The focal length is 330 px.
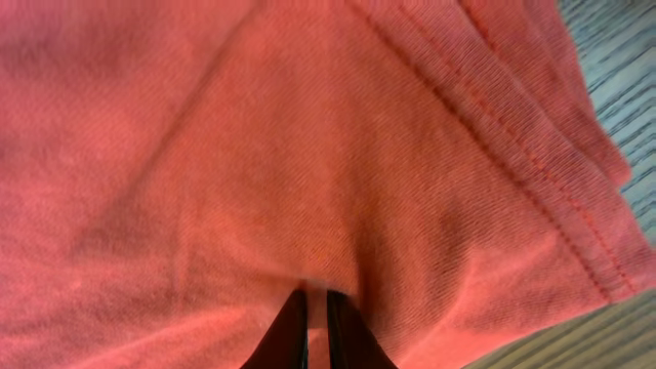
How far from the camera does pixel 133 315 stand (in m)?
0.09

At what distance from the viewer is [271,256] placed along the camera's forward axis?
0.287ft

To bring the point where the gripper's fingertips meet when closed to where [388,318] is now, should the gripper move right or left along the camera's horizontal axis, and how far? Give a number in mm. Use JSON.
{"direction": "right", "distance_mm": 18}

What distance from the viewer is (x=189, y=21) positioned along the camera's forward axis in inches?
2.70

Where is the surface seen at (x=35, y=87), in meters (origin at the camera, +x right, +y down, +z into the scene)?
(-0.061, -0.020, 0.070)

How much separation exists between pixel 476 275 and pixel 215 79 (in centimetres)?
8.2

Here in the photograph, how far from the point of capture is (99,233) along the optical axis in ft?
0.28

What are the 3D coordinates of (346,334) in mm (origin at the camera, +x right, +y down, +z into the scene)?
(4, 30, 66)

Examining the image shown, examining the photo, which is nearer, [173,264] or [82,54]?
[82,54]

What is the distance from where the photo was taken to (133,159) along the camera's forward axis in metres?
0.08

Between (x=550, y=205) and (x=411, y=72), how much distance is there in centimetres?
4.9

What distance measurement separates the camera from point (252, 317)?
96 millimetres

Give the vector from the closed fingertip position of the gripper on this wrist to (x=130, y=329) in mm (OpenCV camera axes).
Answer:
(-56, 8, 1)

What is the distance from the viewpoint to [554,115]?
0.08 meters

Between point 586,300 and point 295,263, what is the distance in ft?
0.28

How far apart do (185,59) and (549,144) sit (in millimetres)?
86

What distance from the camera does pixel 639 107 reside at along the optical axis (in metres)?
0.08

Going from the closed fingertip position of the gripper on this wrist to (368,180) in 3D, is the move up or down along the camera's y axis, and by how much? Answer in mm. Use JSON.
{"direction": "up", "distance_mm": 35}

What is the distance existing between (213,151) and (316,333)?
59 mm

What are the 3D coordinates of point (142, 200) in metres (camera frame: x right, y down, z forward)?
(-0.046, 0.004, 0.083)

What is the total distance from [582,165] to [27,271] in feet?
0.47

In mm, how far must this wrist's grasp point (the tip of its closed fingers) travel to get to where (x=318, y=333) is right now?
9

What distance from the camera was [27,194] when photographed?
0.08 metres
